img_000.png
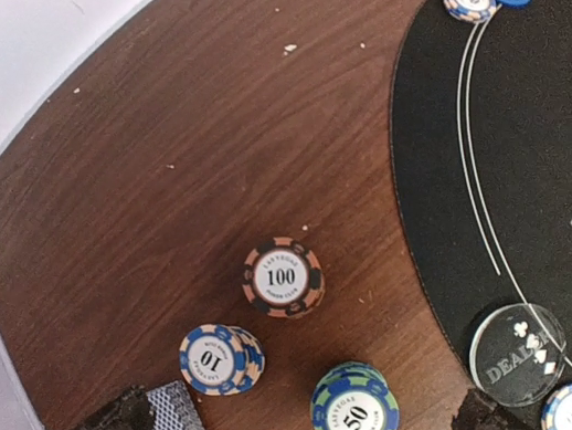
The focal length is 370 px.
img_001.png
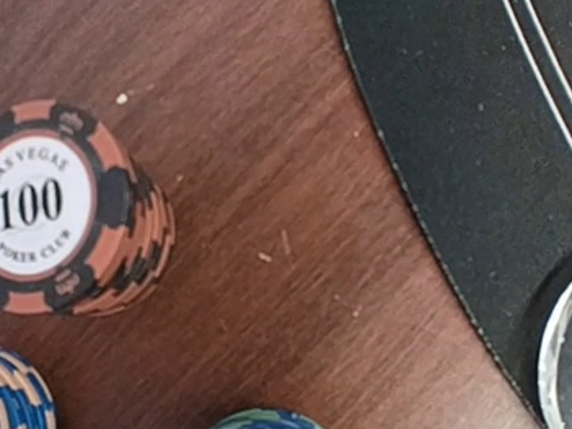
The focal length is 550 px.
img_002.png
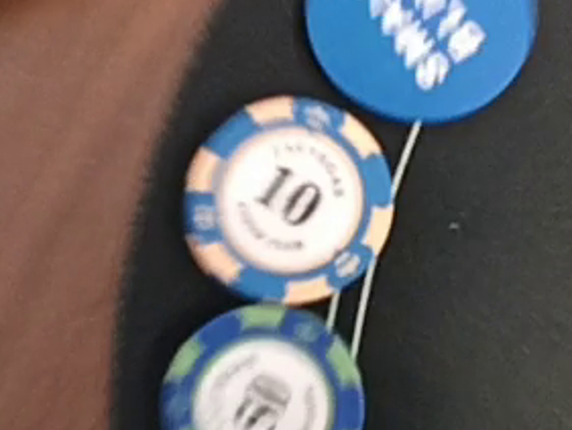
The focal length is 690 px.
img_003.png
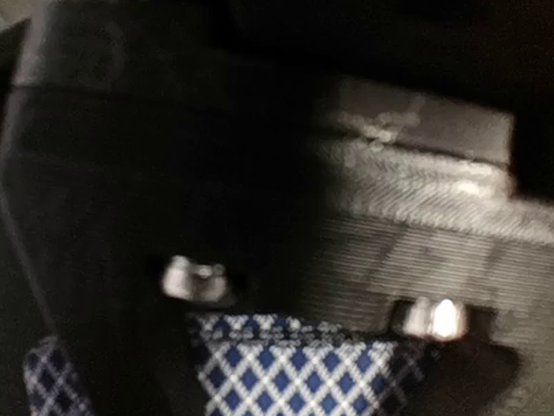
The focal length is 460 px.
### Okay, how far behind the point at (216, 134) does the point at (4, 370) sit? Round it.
About 0.16 m.

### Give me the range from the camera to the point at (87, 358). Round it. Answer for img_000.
About 0.24 m.

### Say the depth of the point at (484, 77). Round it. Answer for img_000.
About 0.23 m.

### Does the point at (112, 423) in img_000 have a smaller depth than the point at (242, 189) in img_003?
No.

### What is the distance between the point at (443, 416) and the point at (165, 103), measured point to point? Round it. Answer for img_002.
About 0.09 m.

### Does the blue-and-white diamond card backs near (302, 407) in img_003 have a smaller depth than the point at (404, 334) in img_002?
Yes.

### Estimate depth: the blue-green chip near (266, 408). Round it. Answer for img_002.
About 0.13 m.

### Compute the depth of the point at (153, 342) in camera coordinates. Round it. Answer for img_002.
About 0.14 m.

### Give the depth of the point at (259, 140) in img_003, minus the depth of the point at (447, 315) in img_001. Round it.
-0.09 m.

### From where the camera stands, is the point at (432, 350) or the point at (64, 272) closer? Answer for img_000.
The point at (432, 350).

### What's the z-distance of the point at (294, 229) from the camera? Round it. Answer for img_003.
About 0.03 m.

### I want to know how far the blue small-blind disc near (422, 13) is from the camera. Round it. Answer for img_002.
About 0.14 m.

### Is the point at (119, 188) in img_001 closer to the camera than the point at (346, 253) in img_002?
Yes.

